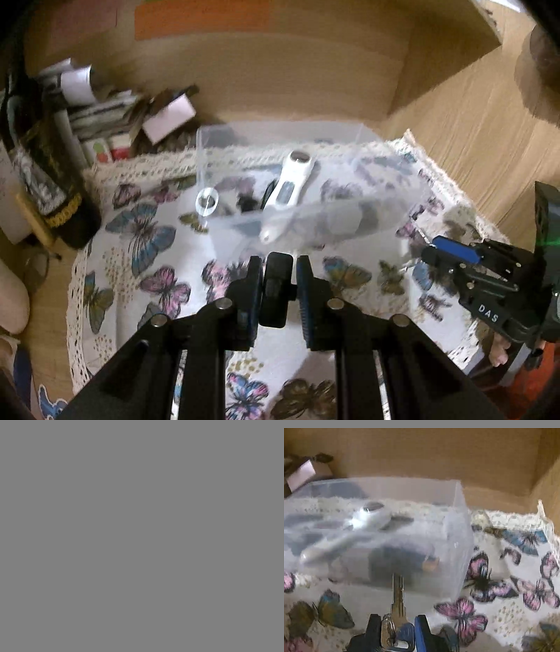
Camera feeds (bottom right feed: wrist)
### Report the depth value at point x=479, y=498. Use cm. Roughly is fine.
39

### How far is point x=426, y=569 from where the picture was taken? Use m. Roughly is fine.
0.17

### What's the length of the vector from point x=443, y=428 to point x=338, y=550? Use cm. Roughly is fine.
29

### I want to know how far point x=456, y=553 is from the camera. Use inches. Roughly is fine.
6

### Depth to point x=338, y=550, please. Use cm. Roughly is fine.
17

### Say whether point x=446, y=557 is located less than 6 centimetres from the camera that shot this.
No.

